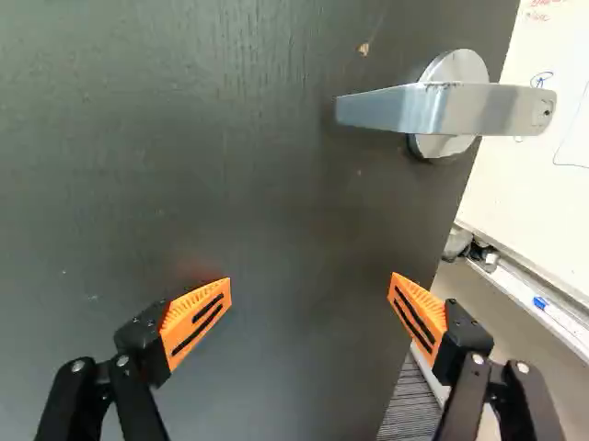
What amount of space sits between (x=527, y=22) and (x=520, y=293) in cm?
62.6

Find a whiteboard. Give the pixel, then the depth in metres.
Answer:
(543,175), 0.470 metres

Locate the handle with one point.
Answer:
(442, 109)

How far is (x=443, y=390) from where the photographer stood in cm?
83.4

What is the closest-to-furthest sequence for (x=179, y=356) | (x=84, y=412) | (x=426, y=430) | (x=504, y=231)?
(x=84, y=412), (x=179, y=356), (x=504, y=231), (x=426, y=430)

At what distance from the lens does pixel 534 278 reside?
498mm

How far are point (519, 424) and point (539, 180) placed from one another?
2.050 ft

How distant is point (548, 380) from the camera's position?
0.535 metres

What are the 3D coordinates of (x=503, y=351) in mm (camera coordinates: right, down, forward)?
(620, 372, 658)

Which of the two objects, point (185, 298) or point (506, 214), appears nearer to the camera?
point (185, 298)

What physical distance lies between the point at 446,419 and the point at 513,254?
0.651 metres

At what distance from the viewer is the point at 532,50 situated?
0.472m

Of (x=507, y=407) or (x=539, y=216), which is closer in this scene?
(x=507, y=407)

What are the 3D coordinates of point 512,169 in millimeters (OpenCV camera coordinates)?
(525, -154, 538)

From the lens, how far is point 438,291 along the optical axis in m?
0.972

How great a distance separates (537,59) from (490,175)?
0.868ft

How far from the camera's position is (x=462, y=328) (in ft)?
0.366

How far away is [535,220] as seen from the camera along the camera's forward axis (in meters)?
0.491

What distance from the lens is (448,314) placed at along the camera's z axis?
12.5 centimetres
